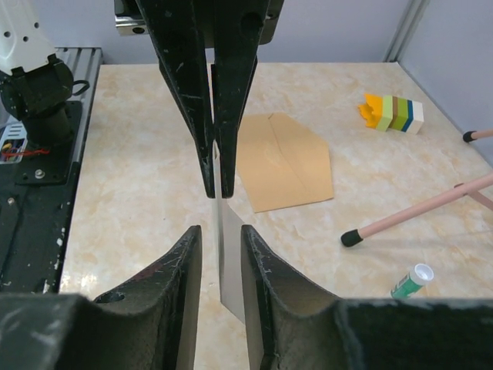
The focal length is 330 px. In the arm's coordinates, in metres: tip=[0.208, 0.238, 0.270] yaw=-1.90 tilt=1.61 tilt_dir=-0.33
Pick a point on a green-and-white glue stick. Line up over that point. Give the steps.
Green-and-white glue stick: at (419, 277)
Spot straight below the gripper: below the picture
Error right in the picture ≈ 0.224 m
Error up in the picture ≈ 0.078 m
Picture right, in the arm's axes = (cos(yaw), sin(yaw)) = (cos(-1.90), sin(-1.90)) = (-0.323, -0.946)
Picture up, in the arm's axes = (-sin(yaw), cos(yaw)) = (0.946, -0.323)
Move = error right * picture right + error up * picture up = 0.224 * (-0.323, -0.946) + 0.078 * (0.946, -0.323) = (0.001, -0.237) m
New position = tip + move = (0.208, 0.238) + (0.001, -0.237) = (0.209, 0.001) m
Distance to move = sqrt(0.001^2 + (-0.237)^2) = 0.237 m
Lined up already (within 0.02 m)? 0.237 >= 0.02, so no
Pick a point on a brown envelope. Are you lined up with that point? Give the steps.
Brown envelope: at (283, 154)
Spot straight below the gripper: below the picture
Error right in the picture ≈ 0.126 m
Error up in the picture ≈ 0.338 m
Picture right, in the arm's axes = (cos(yaw), sin(yaw)) = (cos(-1.90), sin(-1.90)) = (-0.323, -0.946)
Picture up, in the arm's axes = (-sin(yaw), cos(yaw)) = (0.946, -0.323)
Move = error right * picture right + error up * picture up = 0.126 * (-0.323, -0.946) + 0.338 * (0.946, -0.323) = (0.279, -0.228) m
New position = tip + move = (0.208, 0.238) + (0.279, -0.228) = (0.487, 0.010) m
Distance to move = sqrt(0.279^2 + (-0.228)^2) = 0.360 m
Lined up (within 0.02 m)? 0.360 >= 0.02, so no
